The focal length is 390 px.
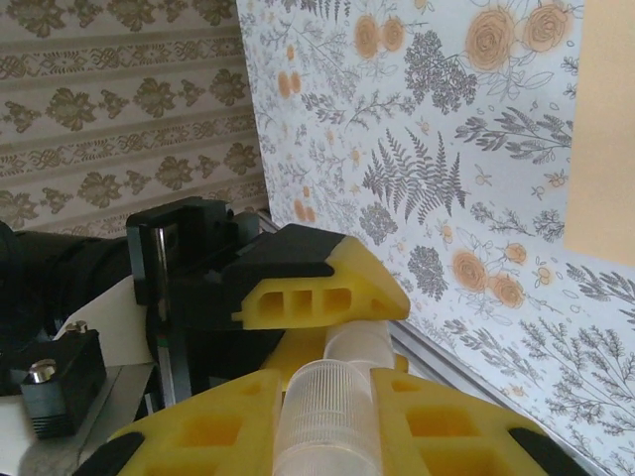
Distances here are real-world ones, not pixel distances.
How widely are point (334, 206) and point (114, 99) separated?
43.7 centimetres

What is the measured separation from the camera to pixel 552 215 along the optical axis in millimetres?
274

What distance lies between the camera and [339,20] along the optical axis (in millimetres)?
416

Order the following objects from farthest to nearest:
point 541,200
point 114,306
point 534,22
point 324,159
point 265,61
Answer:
1. point 265,61
2. point 324,159
3. point 541,200
4. point 534,22
5. point 114,306

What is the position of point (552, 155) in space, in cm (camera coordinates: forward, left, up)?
(26.1, -15.7, 5.6)

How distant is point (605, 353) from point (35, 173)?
2.612 ft

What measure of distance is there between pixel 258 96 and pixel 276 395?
0.661 m

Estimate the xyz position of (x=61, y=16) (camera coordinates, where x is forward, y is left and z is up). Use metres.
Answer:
(0.592, 0.401, 0.342)

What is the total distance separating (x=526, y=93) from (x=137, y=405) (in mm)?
288

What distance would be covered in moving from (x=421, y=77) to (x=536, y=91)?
11.0 cm

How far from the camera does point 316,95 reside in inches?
19.92

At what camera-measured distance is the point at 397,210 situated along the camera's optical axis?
0.429 m

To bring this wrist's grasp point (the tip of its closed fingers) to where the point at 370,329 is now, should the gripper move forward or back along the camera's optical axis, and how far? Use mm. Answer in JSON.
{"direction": "forward", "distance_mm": 46}

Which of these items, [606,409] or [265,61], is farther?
[265,61]

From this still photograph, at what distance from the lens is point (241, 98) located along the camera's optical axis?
30.33 inches

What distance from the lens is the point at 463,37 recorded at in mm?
292

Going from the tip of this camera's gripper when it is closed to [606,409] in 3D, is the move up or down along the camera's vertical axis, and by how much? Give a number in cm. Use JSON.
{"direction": "down", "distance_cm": 9.0}

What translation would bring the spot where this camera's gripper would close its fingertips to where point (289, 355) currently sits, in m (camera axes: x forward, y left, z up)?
(0.069, 0.014, -0.014)

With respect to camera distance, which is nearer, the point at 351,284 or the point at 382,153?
the point at 351,284

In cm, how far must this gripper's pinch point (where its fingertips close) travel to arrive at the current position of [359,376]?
0.9

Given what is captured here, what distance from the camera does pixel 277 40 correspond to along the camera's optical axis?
21.79 inches

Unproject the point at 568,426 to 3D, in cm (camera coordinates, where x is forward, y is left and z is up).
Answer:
(31.6, -20.4, -15.6)

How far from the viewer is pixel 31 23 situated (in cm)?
57.8

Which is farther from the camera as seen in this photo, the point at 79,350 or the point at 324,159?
the point at 324,159

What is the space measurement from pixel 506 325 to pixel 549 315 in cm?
4.7

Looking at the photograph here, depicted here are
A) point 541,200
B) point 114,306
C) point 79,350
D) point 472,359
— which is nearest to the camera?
point 79,350

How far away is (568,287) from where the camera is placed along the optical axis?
10.98 inches
